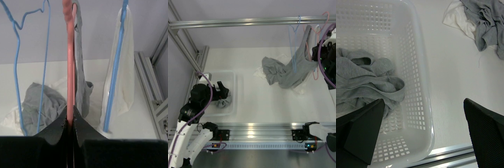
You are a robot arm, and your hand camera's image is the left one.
The scene depth at the white garment near x=125, y=71 is 0.459 m.
A string stretched from the surface at x=129, y=101 to the white garment near x=125, y=71 would measure 0.146 m.
Comparing the surface at x=128, y=10 with the surface at x=153, y=4, the object at greater depth is the surface at x=153, y=4.
Looking through the camera, the surface at x=34, y=119 is about 0.529 m away.
The distance between the lens and the surface at x=99, y=118 is 0.553 m.
